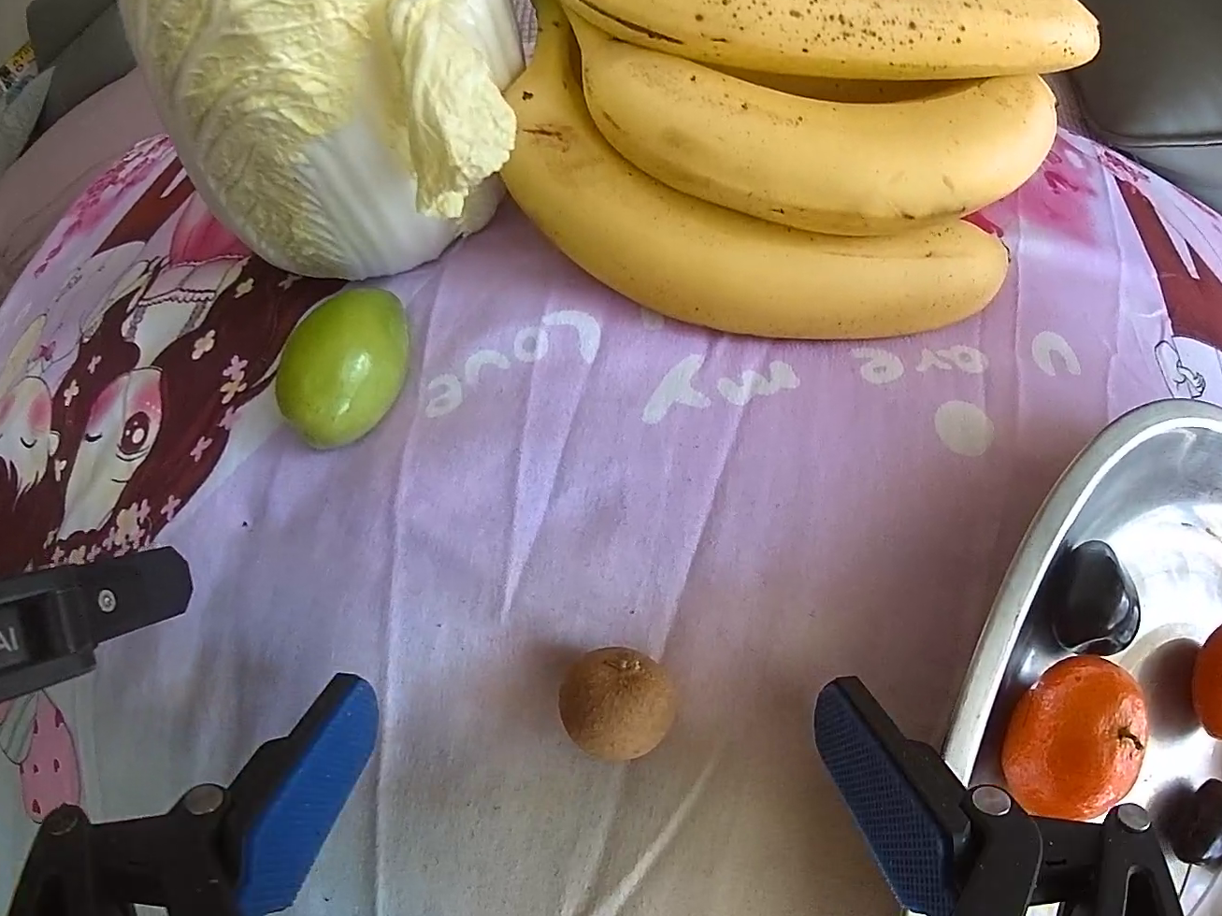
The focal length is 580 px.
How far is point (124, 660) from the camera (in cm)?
15.2
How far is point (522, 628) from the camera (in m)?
0.138
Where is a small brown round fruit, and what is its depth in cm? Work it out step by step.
Position in the image: (619, 704)
Endpoints: (558, 697), (675, 712)
Apparent size = √((675 - 558)² + (712 - 697)²) = 118 px
Real size ≈ 2.5 cm
Distance from the camera = focal length · real size / apparent size = 580 · 2.5 / 118 = 12.3 cm
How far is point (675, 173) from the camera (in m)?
0.124
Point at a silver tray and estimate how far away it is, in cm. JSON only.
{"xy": [1049, 512], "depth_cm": 9.7}
